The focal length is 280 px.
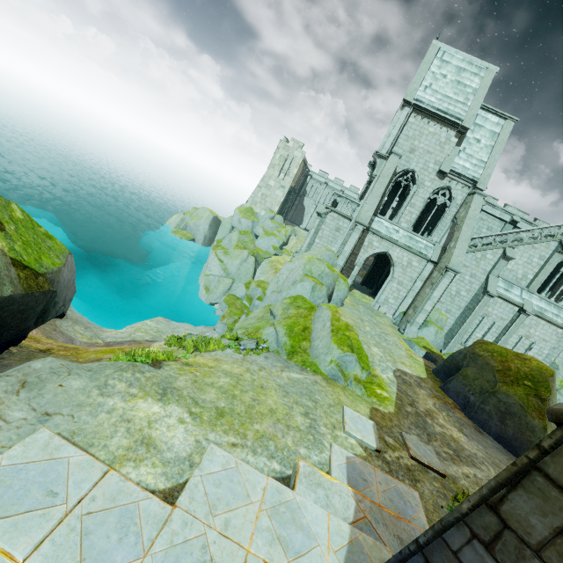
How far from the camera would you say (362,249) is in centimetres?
2419

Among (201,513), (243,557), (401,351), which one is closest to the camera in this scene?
(243,557)

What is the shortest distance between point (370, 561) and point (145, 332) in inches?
671

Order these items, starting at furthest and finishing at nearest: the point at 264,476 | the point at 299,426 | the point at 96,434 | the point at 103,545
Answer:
the point at 299,426
the point at 264,476
the point at 96,434
the point at 103,545

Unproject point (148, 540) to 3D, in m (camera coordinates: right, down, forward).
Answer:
(-1.62, 3.15, 3.42)

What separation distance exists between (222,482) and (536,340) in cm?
2901

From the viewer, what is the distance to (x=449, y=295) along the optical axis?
24844 mm

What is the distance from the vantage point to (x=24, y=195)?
2215 inches

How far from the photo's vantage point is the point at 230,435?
5.54 meters

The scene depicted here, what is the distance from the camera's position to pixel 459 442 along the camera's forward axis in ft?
32.7

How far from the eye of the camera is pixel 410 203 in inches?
925

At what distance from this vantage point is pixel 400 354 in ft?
52.6

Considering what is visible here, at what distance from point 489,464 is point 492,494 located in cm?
908

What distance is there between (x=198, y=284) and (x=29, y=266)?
88.0 ft

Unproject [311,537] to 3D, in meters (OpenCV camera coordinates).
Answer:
(0.46, 3.88, 4.25)

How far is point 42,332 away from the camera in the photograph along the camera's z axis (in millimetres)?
12047

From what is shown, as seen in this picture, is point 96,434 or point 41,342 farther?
point 41,342

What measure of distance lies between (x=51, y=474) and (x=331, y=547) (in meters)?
4.04

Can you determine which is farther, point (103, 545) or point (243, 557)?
point (243, 557)

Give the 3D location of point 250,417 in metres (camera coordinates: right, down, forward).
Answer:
(-0.69, 3.00, 6.21)

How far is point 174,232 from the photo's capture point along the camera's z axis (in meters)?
44.4

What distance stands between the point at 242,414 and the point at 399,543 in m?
3.56

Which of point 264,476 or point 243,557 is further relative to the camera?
point 264,476
